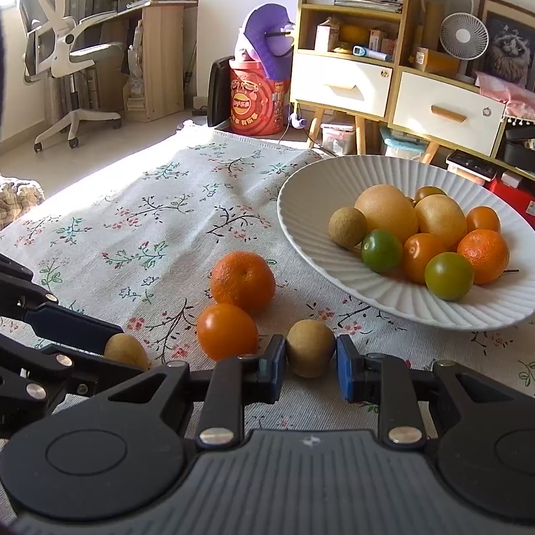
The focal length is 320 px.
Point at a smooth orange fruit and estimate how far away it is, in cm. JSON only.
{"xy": [242, 280], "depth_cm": 16.9}
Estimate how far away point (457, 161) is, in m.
0.97
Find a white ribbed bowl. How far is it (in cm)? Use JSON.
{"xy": [318, 189], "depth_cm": 24.7}
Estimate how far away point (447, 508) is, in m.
0.03
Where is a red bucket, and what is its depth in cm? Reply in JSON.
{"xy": [256, 96], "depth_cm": 118.0}
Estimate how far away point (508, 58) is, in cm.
82.5
